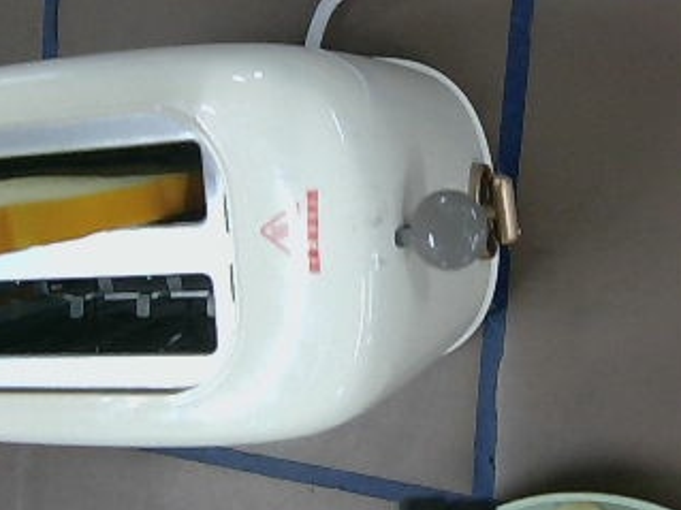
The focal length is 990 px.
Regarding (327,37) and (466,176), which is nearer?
(466,176)

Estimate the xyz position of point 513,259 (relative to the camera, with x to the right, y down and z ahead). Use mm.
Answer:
(77, 2, 436)

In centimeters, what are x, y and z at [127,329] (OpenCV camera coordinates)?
(-7.4, 2.6, 34.8)

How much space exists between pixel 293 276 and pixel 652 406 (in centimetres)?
20.2

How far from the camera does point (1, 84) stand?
0.329 meters

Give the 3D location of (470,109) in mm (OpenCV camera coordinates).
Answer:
(55, -62, 416)

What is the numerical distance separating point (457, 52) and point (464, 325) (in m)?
0.124

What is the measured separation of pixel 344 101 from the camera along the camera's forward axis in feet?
0.976

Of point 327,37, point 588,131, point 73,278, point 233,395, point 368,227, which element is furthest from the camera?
point 327,37

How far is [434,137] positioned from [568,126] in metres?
0.100

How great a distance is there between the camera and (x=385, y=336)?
0.299 metres

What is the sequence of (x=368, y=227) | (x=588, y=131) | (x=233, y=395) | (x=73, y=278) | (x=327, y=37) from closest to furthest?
(x=368, y=227) → (x=233, y=395) → (x=73, y=278) → (x=588, y=131) → (x=327, y=37)

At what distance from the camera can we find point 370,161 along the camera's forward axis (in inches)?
11.54

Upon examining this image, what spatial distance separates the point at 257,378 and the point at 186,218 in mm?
57

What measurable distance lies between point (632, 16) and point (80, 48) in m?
0.273

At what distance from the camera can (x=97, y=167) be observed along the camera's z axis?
1.098 ft

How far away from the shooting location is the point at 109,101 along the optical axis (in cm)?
31.4

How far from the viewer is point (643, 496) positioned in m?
0.428

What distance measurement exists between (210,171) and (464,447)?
0.684 ft

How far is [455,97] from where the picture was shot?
1.359 feet

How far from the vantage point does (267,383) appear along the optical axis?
0.307m

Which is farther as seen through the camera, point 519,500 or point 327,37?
point 327,37

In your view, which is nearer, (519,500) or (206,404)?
(206,404)
